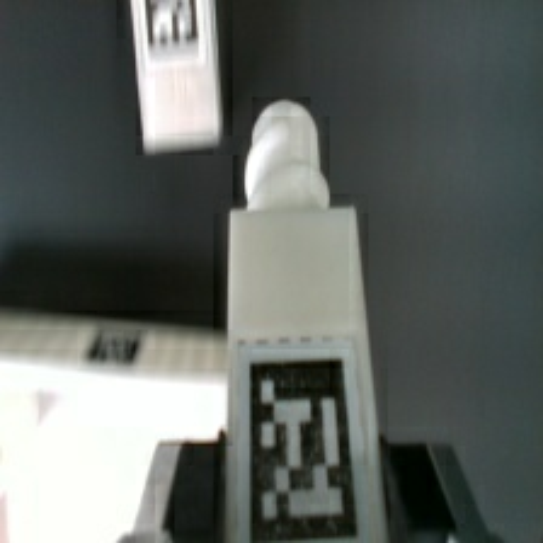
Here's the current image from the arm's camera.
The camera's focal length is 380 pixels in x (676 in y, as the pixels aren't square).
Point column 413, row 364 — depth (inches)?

8.6 inches

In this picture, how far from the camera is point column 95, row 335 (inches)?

7.5 inches

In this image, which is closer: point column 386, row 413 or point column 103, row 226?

point column 103, row 226

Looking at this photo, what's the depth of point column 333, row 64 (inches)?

7.5 inches

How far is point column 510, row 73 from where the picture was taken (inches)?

7.8 inches

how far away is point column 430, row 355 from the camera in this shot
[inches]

8.6 inches

